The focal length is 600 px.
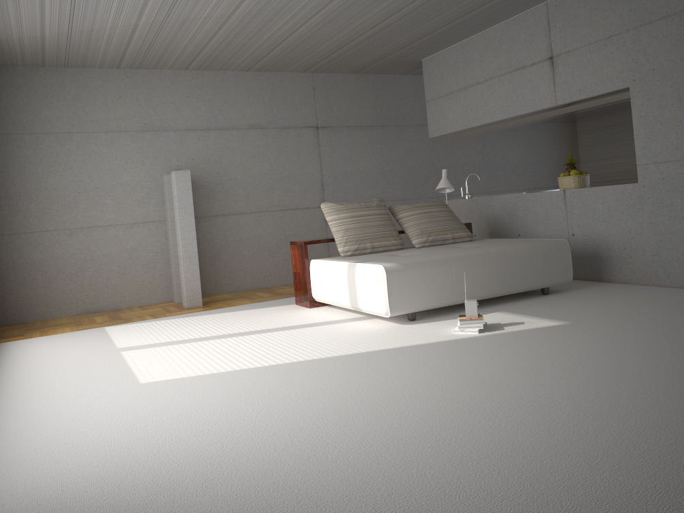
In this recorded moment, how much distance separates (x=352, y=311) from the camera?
6.03 meters

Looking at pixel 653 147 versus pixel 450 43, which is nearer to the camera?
pixel 653 147

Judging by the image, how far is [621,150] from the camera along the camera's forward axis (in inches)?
419

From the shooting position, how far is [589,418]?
2692mm

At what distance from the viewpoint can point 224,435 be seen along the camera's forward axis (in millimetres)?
2920

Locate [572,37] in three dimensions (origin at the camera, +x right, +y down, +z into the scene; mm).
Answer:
(2486, -2353, 6303)

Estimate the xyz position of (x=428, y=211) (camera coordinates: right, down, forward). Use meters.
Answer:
(0.99, -0.52, 6.87)

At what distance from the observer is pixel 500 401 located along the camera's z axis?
9.92ft

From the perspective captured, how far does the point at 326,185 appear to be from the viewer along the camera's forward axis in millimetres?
9143

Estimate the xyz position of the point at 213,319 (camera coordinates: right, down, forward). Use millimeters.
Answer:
(-1340, 653, 6323)

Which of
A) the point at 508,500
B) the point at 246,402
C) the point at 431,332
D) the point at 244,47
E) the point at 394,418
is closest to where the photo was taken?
the point at 508,500

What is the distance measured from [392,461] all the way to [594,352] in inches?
73.5

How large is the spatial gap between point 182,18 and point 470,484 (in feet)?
17.9

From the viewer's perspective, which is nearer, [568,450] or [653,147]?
[568,450]

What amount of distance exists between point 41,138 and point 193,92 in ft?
6.67

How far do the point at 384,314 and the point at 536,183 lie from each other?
6983mm

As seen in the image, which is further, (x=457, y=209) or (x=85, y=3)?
(x=457, y=209)

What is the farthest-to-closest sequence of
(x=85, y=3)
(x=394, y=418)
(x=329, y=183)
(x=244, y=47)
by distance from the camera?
(x=329, y=183)
(x=244, y=47)
(x=85, y=3)
(x=394, y=418)

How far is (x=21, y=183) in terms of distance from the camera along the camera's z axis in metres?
7.33

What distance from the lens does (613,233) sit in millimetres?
6206

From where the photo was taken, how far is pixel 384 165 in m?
9.58

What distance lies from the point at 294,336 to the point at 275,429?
2142mm

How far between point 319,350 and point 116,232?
14.7 ft
